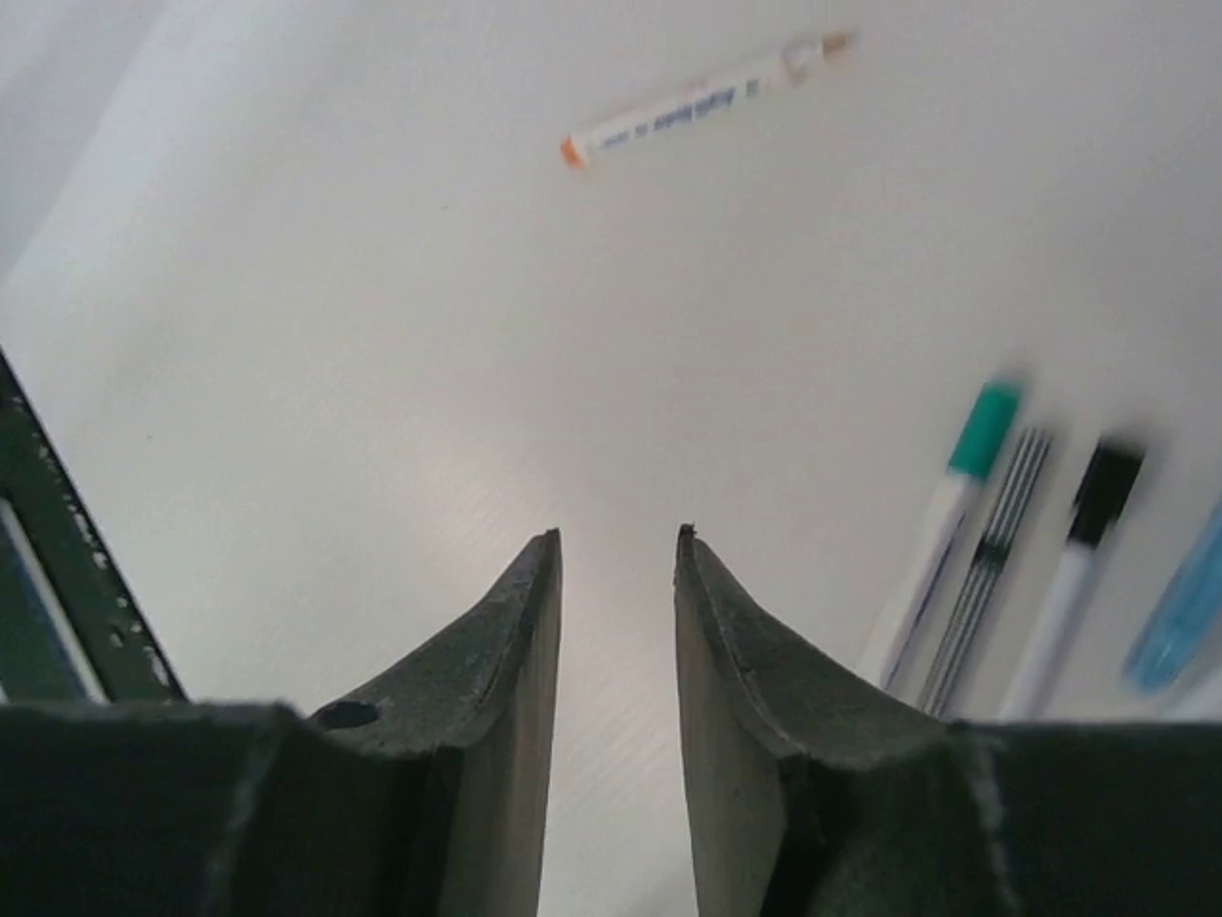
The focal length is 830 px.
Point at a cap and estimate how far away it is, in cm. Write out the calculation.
Location: (1117, 457)
Edges: (1084, 543), (1123, 441)
Size in the image = √((1123 − 1084)² + (543 − 441)²) = 109 px
Actual size ≈ 3.2 cm
Distance from the camera = focal length × actual size ÷ size in the image = 830 × 3.2 ÷ 109 = 24.4 cm
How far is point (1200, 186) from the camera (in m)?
0.24
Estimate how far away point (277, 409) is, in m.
0.40
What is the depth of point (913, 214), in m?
0.28
